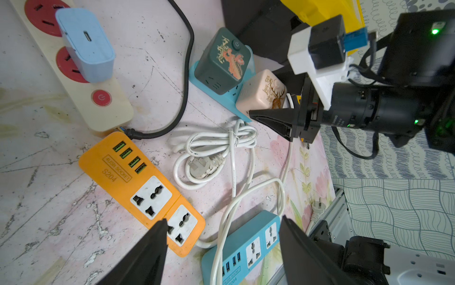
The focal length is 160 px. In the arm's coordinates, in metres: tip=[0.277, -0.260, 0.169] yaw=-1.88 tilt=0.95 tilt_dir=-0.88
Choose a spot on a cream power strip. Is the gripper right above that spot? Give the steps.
Cream power strip: pixel (100, 100)
Spot straight below the gripper: (162, 209)
Gap right in the picture ~ -0.078 m
Gap up in the picture ~ 0.105 m
Picture right, in the arm's axes = (cos(yaw), sin(yaw)) = (cos(-1.88), sin(-1.88)) = (-0.304, -0.953)
Picture up, in the arm's axes = (-sin(yaw), cos(yaw)) = (0.953, -0.304)
Move = gap right * picture right + gap up * picture up = -0.078 * (-0.304, -0.953) + 0.105 * (0.953, -0.304) = (0.124, 0.042) m
Target = tip + move = (0.277, -0.260) + (0.124, 0.042) = (0.401, -0.218) m
Length of the move = sqrt(0.124**2 + 0.042**2) = 0.131 m
Lined up (within 0.02 m)? 0.131 >= 0.02, so no
